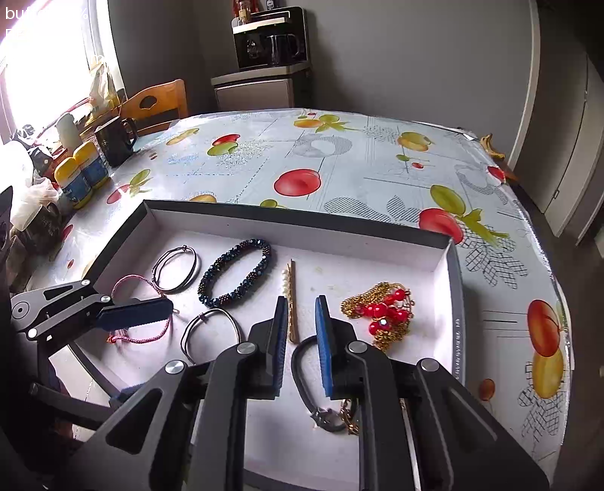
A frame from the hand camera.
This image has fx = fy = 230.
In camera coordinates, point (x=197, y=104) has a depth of 1145 millimetres.
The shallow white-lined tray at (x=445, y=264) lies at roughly 143 millimetres from the camera.
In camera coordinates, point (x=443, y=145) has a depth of 323 millimetres.
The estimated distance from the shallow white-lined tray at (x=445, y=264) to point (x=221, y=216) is 185 millimetres.
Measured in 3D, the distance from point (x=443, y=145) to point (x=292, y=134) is 268 millimetres.
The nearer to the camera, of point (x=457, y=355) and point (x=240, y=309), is point (x=457, y=355).
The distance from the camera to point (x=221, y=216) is 194 millimetres.
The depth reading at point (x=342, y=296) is 161 millimetres.
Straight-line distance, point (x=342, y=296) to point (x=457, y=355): 90 millimetres.
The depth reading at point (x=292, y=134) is 363 millimetres.
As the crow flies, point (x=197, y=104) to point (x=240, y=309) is 1481 millimetres.
